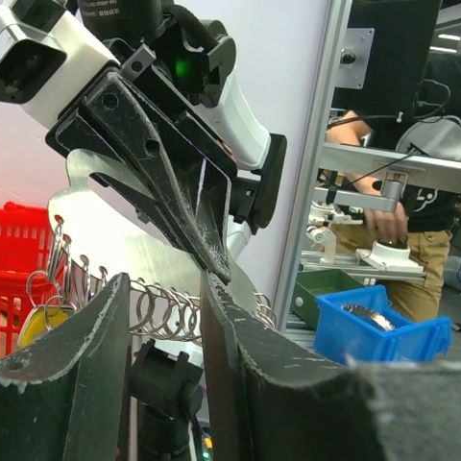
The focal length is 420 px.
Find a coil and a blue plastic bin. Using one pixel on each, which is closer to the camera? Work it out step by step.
Coil: pixel (167, 307), depth ≈ 18.6 cm
Blue plastic bin: pixel (351, 338), depth ≈ 75.7 cm
Compare the depths: 18.6 < 75.7
Closer: coil
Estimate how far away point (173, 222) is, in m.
0.224
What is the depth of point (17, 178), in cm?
75.4
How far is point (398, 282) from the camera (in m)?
1.333
